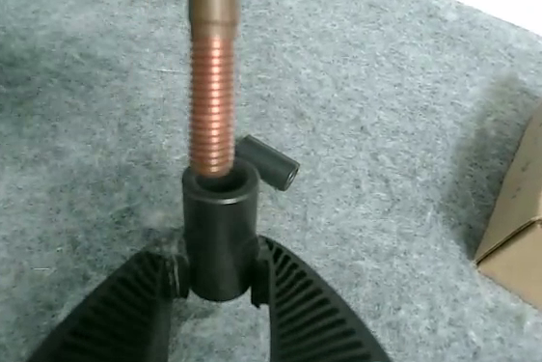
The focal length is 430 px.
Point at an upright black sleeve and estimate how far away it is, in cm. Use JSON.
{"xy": [219, 233], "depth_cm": 10.4}
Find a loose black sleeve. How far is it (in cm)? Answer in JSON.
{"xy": [271, 162], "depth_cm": 23.5}
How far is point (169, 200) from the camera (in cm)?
22.7
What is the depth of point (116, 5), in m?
0.32
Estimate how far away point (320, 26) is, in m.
0.34
